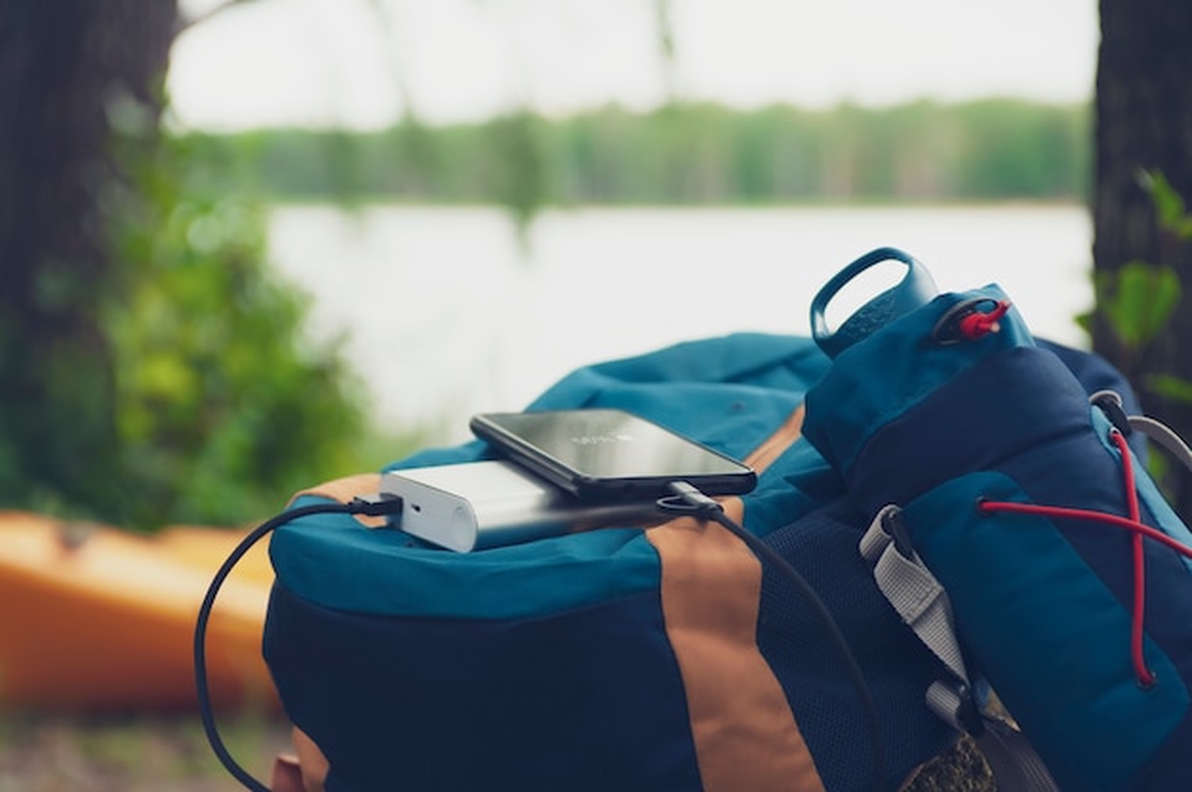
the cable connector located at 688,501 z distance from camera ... 37.1 in
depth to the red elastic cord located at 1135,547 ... 35.3 in
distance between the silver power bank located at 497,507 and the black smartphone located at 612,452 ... 3.2 in
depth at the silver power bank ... 37.2 in
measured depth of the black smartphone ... 39.5 in
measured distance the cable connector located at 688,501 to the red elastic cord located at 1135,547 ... 7.7 in
